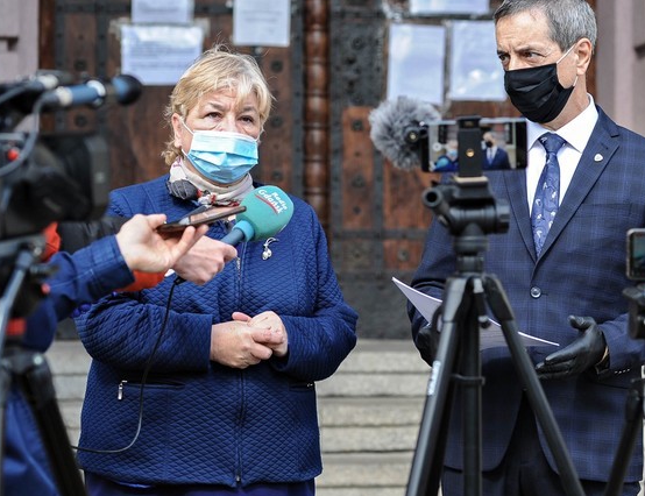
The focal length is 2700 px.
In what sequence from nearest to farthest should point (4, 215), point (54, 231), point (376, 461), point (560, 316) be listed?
point (4, 215), point (54, 231), point (560, 316), point (376, 461)

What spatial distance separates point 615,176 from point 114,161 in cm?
766

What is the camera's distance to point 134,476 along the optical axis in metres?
6.59

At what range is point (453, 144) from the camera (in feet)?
19.0

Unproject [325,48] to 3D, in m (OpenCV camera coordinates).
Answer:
(0.02, -1.08, 14.61)

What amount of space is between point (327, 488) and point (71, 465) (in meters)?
7.78

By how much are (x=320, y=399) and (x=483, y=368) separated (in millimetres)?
6271

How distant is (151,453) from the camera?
661 cm

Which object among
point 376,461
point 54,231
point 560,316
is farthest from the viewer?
point 376,461

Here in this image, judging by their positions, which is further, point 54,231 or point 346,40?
point 346,40

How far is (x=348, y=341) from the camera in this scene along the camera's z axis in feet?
23.1

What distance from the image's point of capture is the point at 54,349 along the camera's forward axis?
13.5 metres

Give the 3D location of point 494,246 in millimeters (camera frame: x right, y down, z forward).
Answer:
(449, -5, 7071)

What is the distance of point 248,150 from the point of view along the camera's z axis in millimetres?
6902

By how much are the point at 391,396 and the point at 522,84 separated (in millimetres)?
6440

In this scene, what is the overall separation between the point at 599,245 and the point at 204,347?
1067 mm

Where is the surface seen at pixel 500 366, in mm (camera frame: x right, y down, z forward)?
(453, 301, 6889)

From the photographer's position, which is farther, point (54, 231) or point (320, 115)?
point (320, 115)

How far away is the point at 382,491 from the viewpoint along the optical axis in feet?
40.7

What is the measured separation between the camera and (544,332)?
22.4ft

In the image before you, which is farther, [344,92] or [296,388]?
[344,92]

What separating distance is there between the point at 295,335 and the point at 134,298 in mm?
421

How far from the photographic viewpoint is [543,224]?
704cm
